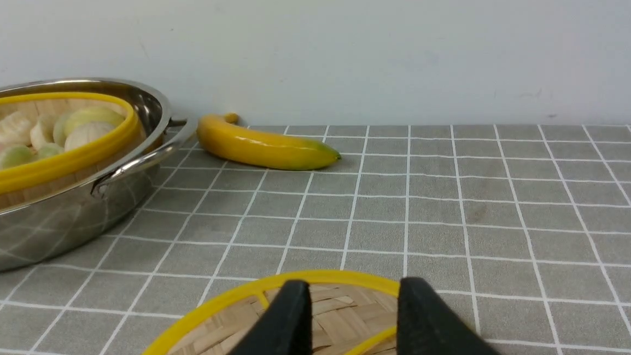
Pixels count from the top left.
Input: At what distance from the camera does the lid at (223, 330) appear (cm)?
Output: approx. 31.3 centimeters
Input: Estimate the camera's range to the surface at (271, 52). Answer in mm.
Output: approx. 542 millimeters
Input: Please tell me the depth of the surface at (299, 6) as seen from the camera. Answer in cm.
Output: approx. 51.0 centimeters
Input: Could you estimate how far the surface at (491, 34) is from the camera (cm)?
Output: approx. 49.3 centimeters
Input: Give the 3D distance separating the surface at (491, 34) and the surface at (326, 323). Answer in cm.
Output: approx. 34.6 centimeters
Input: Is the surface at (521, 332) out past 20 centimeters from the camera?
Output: yes
